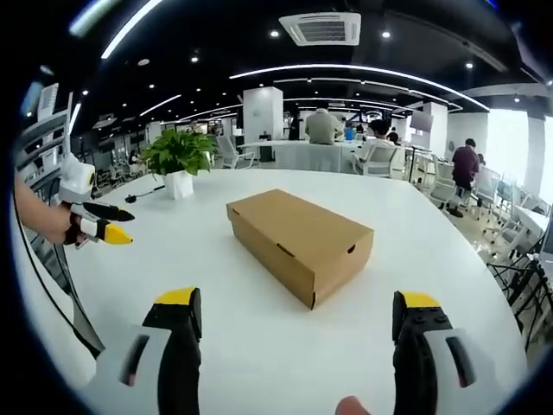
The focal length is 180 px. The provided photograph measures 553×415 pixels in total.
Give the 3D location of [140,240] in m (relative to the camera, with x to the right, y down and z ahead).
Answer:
(-0.468, 0.092, 0.420)

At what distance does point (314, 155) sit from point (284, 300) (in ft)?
3.785

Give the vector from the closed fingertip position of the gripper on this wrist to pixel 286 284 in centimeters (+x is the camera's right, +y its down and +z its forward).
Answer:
(-1.8, 7.1, 17.2)

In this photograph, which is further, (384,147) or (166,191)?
(384,147)

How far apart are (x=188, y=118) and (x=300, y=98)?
4.292 meters

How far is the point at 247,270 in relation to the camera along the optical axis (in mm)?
349

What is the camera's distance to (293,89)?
5573 mm

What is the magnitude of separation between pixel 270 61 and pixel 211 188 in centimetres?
429.0

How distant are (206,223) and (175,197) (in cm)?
35.6

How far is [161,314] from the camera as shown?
6.6 centimetres

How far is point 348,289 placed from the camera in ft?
0.976

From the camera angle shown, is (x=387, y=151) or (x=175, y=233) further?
(x=387, y=151)

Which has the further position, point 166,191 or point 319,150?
point 319,150

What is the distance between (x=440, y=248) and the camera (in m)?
0.367

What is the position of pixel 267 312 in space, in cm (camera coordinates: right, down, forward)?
(-3.6, 16.2, 25.8)

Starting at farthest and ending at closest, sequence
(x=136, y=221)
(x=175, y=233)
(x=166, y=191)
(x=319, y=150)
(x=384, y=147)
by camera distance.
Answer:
(x=384, y=147)
(x=319, y=150)
(x=166, y=191)
(x=136, y=221)
(x=175, y=233)

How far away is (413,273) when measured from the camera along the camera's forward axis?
30.8 cm

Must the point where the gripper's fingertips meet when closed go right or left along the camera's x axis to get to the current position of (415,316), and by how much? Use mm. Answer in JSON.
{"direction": "right", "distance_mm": 53}

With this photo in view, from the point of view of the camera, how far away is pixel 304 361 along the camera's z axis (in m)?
0.180

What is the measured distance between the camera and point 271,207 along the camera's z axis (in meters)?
0.395

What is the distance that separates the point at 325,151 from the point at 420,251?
3.368 ft

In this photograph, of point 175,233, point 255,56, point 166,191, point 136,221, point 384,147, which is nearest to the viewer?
point 175,233

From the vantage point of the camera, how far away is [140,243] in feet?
1.338

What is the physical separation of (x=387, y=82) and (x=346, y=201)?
5.814m

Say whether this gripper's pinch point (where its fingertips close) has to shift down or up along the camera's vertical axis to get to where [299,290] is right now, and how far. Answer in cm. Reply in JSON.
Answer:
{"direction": "down", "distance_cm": 7.0}

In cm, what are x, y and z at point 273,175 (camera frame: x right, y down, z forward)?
(-9.6, -20.8, 102.8)

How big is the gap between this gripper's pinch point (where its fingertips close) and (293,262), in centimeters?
12.2
